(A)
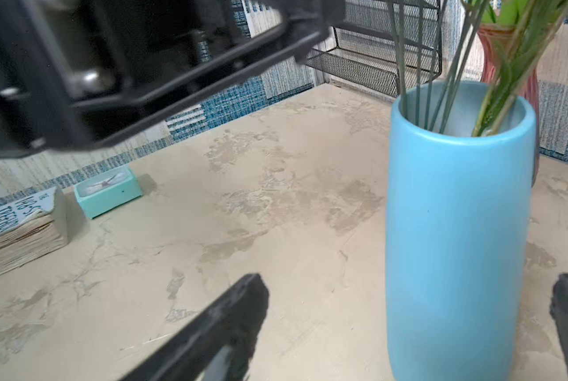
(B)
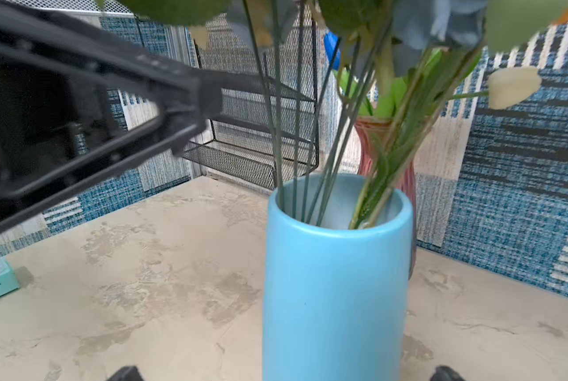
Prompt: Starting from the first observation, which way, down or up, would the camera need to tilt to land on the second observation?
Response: Up.

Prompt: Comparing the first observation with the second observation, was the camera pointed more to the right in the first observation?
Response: No.

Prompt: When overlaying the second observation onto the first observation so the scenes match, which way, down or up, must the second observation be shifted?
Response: Up.

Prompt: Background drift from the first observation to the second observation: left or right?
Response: Left.

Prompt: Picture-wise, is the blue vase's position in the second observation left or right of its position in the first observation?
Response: Left.

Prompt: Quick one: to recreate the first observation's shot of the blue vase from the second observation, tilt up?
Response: No.

